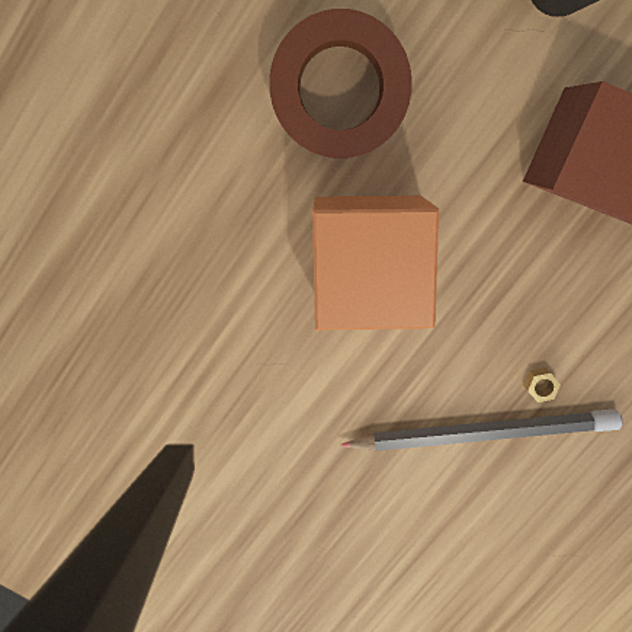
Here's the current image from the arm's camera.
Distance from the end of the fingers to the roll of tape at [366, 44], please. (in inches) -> About 6.3 in straight-line.
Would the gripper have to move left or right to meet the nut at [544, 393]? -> Right, I think.
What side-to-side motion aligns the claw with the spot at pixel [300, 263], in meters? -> Probably 0.037 m left.
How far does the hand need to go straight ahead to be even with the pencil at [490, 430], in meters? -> 0.143 m from the fingertips.
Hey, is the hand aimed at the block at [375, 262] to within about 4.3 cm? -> Yes.
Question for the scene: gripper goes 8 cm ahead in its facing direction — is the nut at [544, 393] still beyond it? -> Yes.
